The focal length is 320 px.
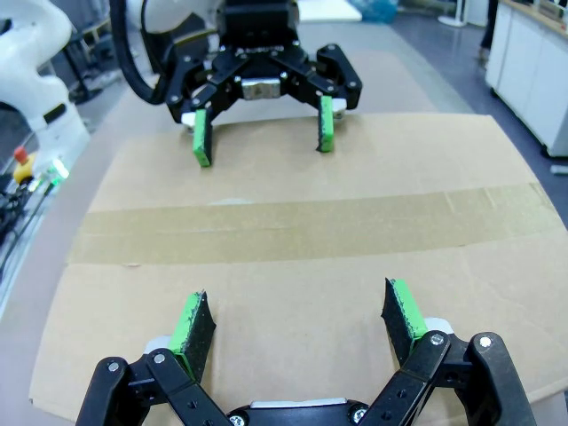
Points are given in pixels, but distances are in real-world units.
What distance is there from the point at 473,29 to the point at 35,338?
5.01 m

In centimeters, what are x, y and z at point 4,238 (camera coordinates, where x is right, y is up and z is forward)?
(-64.9, -4.4, 55.0)

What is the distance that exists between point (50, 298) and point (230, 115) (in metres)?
0.36

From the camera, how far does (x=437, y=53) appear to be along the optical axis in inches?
104.59

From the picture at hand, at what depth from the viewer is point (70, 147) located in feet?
1.86

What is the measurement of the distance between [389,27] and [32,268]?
4.04 metres

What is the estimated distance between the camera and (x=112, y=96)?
8.916ft

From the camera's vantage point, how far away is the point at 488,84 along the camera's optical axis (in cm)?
220.3

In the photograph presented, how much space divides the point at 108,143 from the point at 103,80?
127.81 inches

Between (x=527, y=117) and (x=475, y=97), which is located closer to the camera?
(x=527, y=117)

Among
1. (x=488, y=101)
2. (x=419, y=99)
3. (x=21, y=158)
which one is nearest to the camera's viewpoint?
(x=419, y=99)

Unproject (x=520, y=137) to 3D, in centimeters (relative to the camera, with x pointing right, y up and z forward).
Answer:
(160.9, 56.1, 173.3)

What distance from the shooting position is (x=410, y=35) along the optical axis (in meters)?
3.01

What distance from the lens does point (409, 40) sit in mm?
2903

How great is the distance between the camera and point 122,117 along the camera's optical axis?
537 mm

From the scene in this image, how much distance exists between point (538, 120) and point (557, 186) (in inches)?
20.37

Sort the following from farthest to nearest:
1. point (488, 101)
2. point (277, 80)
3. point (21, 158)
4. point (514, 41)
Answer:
1. point (488, 101)
2. point (514, 41)
3. point (21, 158)
4. point (277, 80)

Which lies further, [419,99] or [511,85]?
[511,85]

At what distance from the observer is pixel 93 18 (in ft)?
10.93

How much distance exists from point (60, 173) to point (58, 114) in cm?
12.7

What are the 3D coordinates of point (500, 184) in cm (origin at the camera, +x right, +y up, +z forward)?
(19.5, 3.2, 24.4)

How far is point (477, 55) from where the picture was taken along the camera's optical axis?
2.67 metres

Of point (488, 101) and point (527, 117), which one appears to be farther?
point (488, 101)
